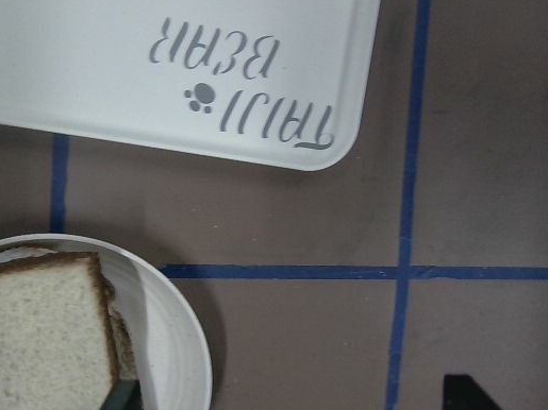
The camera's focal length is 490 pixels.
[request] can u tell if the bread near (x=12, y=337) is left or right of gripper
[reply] left
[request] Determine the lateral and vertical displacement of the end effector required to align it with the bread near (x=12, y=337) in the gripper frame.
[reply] left by 5.9 inches, then down by 1.1 inches
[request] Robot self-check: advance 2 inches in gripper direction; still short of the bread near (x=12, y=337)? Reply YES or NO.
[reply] YES
